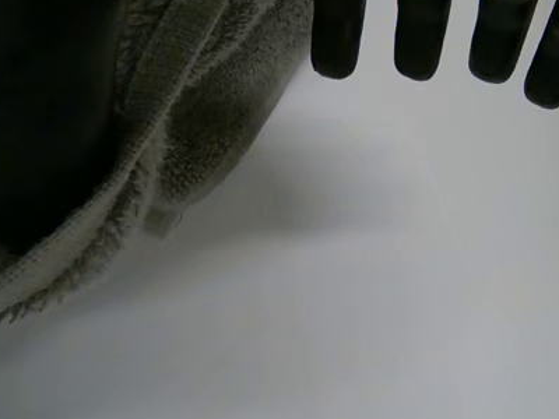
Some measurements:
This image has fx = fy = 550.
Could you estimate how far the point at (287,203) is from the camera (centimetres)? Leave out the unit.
31.6
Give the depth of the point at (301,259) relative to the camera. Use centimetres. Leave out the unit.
31.4
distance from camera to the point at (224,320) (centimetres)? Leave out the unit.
28.5
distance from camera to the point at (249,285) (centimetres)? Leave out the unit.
29.6
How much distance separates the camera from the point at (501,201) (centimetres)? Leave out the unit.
41.9
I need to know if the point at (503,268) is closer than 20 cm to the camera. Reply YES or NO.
NO
